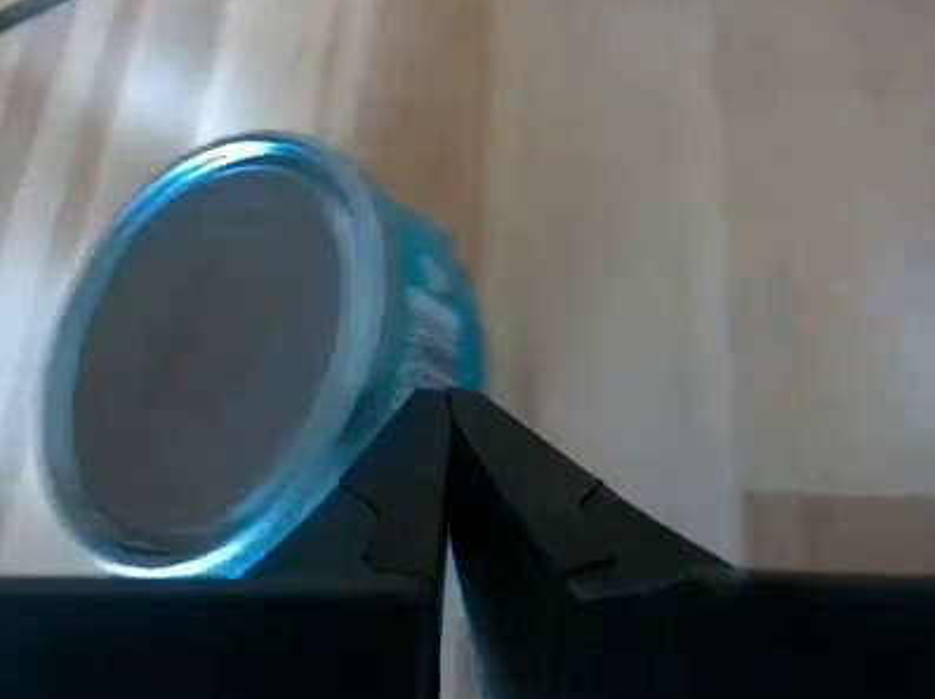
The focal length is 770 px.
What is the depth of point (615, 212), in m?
0.137
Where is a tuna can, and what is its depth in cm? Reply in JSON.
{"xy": [269, 309], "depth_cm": 12.8}
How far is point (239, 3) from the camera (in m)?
0.231
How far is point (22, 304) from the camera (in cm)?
23.6
